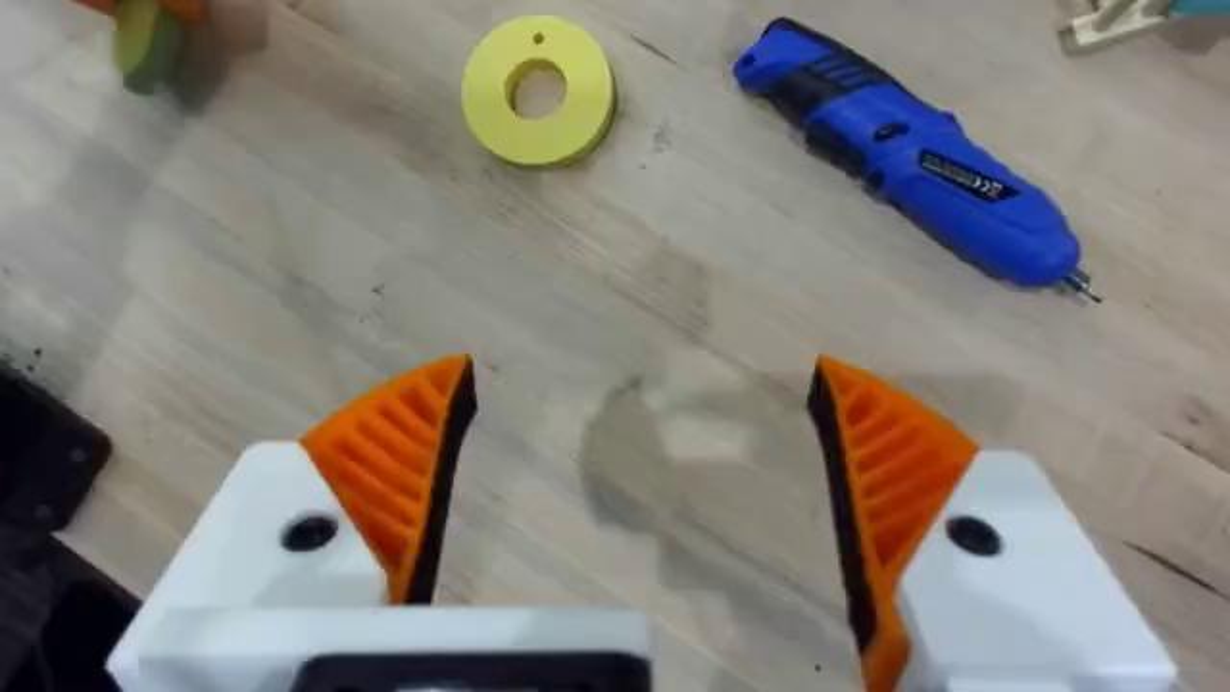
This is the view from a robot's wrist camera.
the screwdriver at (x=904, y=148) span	22 cm
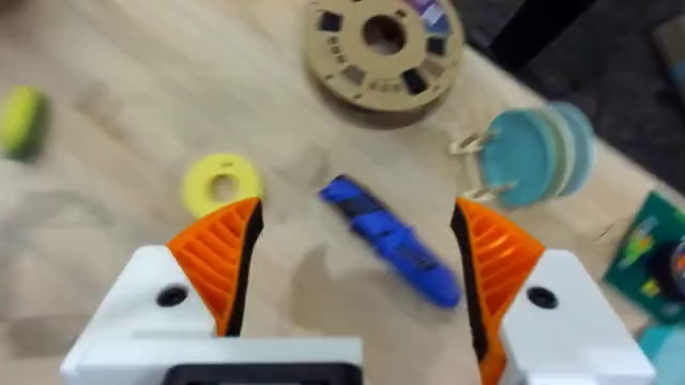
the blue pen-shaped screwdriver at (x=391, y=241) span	20 cm
